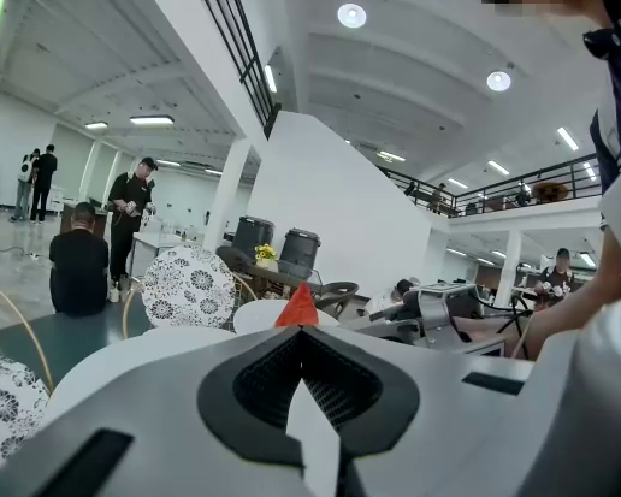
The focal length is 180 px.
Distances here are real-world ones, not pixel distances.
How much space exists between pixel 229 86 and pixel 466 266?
8.447 m

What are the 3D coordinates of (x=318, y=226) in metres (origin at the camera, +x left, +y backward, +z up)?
(-0.147, -3.346, 0.401)

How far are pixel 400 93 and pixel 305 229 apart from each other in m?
4.357

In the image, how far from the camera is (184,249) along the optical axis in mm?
672

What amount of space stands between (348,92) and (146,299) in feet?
19.118

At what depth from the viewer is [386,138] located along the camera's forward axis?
5269 millimetres

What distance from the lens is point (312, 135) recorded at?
3294 mm

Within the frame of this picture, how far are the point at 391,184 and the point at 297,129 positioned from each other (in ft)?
7.315

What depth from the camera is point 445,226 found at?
4.830 m

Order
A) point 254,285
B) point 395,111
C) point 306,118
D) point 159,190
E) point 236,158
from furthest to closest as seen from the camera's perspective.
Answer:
point 159,190 → point 395,111 → point 306,118 → point 236,158 → point 254,285

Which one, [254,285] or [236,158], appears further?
[236,158]

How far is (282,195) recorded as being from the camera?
131.14 inches

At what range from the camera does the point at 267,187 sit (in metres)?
3.346

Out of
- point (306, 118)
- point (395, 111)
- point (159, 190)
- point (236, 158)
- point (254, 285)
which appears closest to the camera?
point (254, 285)

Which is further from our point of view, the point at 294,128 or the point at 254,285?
the point at 294,128

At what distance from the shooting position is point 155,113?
208.0 centimetres

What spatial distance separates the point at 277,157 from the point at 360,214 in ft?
6.571

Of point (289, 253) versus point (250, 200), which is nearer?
point (289, 253)

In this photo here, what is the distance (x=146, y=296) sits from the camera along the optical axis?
522mm

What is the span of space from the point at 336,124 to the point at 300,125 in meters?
2.730

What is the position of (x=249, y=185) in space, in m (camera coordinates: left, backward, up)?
(1.716, -4.807, 1.777)

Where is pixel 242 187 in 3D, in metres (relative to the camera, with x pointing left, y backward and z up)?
(1.935, -4.808, 1.754)

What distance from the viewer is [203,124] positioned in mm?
2646
